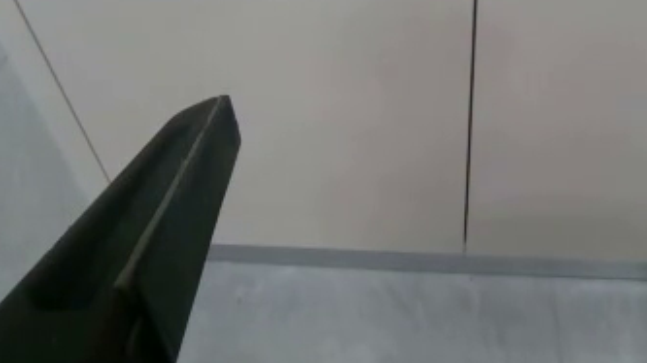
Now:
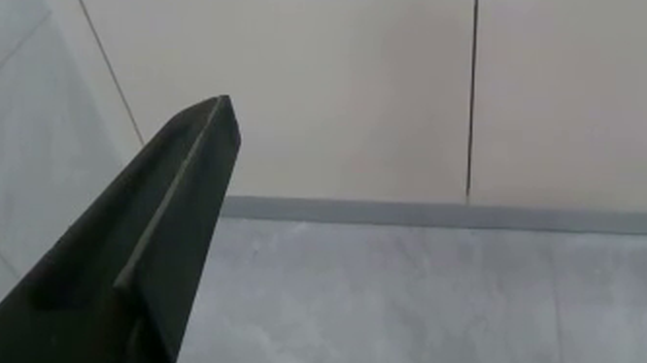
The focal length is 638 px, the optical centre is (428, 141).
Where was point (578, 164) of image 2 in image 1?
[584, 214]
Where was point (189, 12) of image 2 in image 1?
[157, 58]
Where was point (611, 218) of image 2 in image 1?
[618, 265]
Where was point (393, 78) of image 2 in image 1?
[383, 127]
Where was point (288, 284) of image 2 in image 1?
[273, 337]
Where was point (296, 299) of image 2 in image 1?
[281, 354]
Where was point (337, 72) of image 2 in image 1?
[321, 121]
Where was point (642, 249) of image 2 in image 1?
out of view
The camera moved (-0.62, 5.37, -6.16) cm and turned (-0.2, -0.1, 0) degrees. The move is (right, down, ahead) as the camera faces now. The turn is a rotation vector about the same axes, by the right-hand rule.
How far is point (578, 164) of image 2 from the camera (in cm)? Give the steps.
In image 1: (584, 214)
Lens distortion: small
Corrected for the turn = (584, 214) rotated by (0.2, 0.1, 0) degrees = (585, 212)
Parallax in y = 212 - 164 = 48 px
Pixels from centre = 212 - 141 = 71 px
Depth = (focal length * move down - pixels from centre * move ahead) / parallax = (638 * 5.37 - 71 * (-6.16)) / 48 = (3426.06 - (-437.36)) / 48 = 3863.42 / 48 = 80.5 cm
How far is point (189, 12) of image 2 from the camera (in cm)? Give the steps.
In image 1: (157, 58)
Lens distortion: small
Corrected for the turn = (157, 58) rotated by (0.2, 0.1, 0) degrees = (158, 56)
Parallax in y = 56 - 12 = 44 px
Pixels from centre = 56 - 141 = -85 px
Depth = (focal length * move down - pixels from centre * move ahead) / parallax = (638 * 5.37 - (-85) * (-6.16)) / 44 = (3426.06 - 523.6) / 44 = 2902.46 / 44 = 66.0 cm
